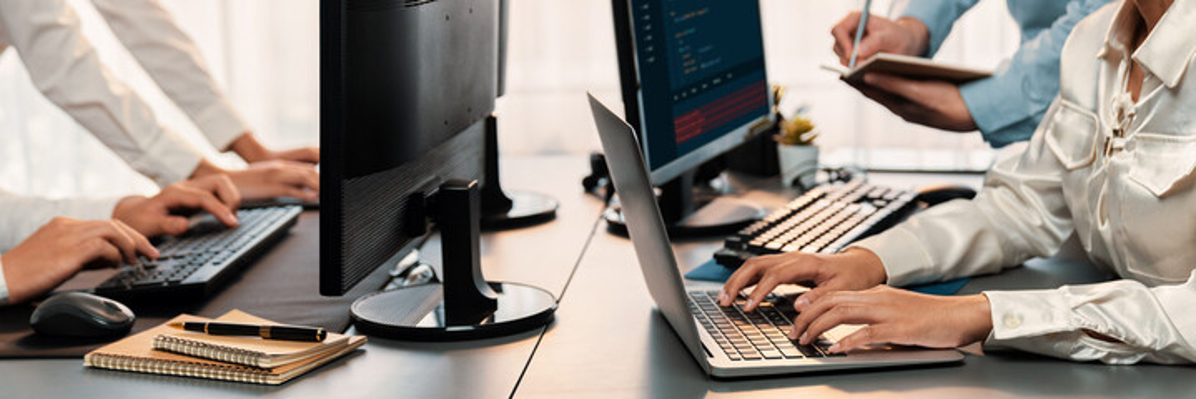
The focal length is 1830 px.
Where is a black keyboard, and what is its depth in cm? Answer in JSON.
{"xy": [202, 256], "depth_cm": 188.7}
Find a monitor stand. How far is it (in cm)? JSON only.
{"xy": [456, 288], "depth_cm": 165.3}
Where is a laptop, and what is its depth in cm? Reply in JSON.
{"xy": [702, 311], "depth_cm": 164.4}
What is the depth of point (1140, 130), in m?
1.698
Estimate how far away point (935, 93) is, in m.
2.169
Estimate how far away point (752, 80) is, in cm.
229.3
